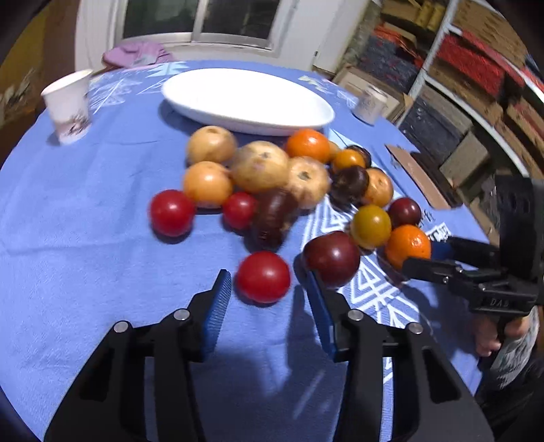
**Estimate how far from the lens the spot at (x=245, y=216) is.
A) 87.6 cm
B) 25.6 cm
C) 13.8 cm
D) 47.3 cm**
C)

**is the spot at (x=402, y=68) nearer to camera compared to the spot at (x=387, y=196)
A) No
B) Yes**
A)

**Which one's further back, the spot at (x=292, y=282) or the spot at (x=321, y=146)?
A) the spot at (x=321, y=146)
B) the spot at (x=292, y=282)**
A)

